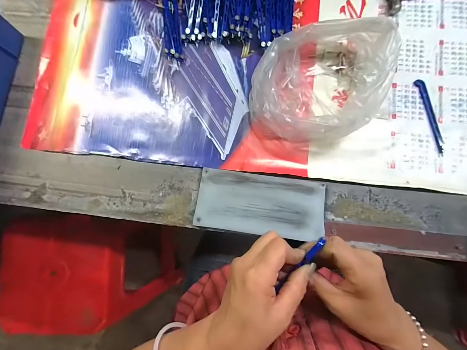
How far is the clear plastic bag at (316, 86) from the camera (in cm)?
35.1
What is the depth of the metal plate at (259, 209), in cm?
35.9
